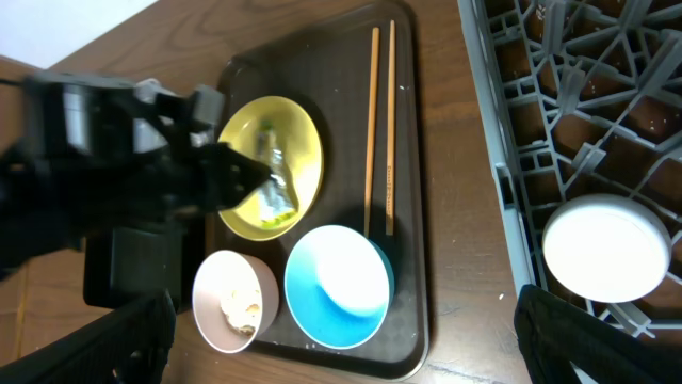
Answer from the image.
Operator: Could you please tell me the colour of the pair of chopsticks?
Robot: Light orange-brown
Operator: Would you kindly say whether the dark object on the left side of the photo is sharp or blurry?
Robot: It is blurry
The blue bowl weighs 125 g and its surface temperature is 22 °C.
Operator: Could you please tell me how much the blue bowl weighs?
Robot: The blue bowl weighs 125 g.
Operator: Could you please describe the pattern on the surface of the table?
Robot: The table has a brown wood-grain pattern.
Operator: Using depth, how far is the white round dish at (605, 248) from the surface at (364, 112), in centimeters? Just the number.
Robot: 26.4
